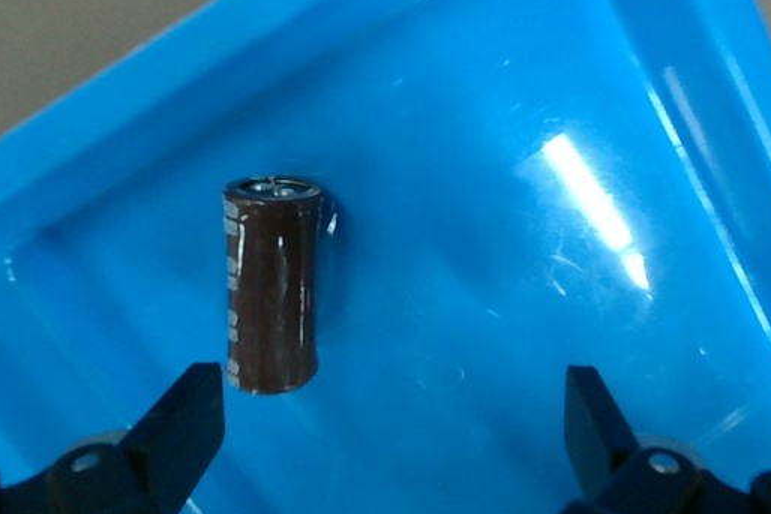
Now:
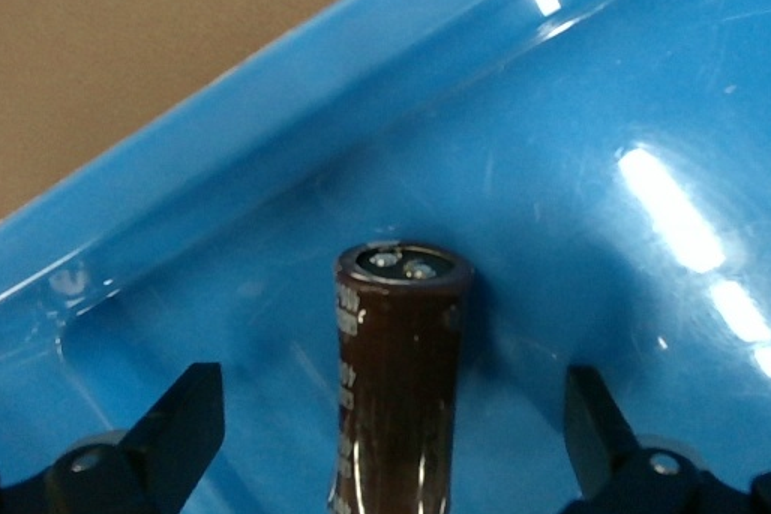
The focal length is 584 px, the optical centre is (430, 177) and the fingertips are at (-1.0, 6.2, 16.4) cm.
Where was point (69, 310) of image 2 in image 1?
[17, 235]
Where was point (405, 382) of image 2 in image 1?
[273, 269]
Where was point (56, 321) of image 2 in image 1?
[5, 244]
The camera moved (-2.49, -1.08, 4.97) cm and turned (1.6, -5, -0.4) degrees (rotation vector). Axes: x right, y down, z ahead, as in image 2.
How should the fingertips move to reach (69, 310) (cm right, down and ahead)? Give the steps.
Match in image 1: (17, 235)
Lens distortion: small
Corrected for the turn = (17, 235) rotated by (-1.6, 5, 0.4) degrees = (88, 245)
Shift in y = 245 − 310 = -65 px
Pixels from centre = 245 − 177 = 68 px
Depth = (focal length × move down − pixels from centre × move ahead) ÷ shift = (584 × (-1.08) − 68 × 4.97) ÷ (-65) = (-630.72 − 337.96) ÷ (-65) = -968.68 ÷ (-65) = 14.9 cm
Right of the camera = (x − centre x) × depth ÷ focal length = (69 − 430) × 14.9 ÷ 584 = -9.2 cm
Down from the camera = (y − centre y) × depth ÷ focal length = (310 − 177) × 14.9 ÷ 584 = 3.4 cm
Offset = (right, down, depth) − fingertips = (-9.2, 3.4, 14.9) − (-1.0, 6.2, 16.4) = (-8.2, -2.8, -1.5) cm
If I closed now, would that point be between the fingertips? no
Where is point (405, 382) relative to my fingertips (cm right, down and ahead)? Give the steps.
Match in image 1: (273, 269)
Lens distortion: small
Corrected for the turn = (273, 269) rotated by (-1.6, 5, 0.4) degrees = (325, 283)
Shift in y = 283 − 382 = -99 px
Pixels from centre = 283 − 177 = 106 px
Depth = (focal length × move down − pixels from centre × move ahead) ÷ shift = (584 × (-1.08) − 106 × 4.97) ÷ (-99) = (-630.72 − 526.82) ÷ (-99) = -1157.54 ÷ (-99) = 11.7 cm
Right of the camera = (x − centre x) × depth ÷ focal length = (405 − 430) × 11.7 ÷ 584 = -0.5 cm
Down from the camera = (y − centre y) × depth ÷ focal length = (382 − 177) × 11.7 ÷ 584 = 4.1 cm
Offset = (right, down, depth) − fingertips = (-0.5, 4.1, 11.7) − (-1.0, 6.2, 16.4) = (0.5, -2.1, -4.7) cm
If I closed now, would that point be between the fingertips? no
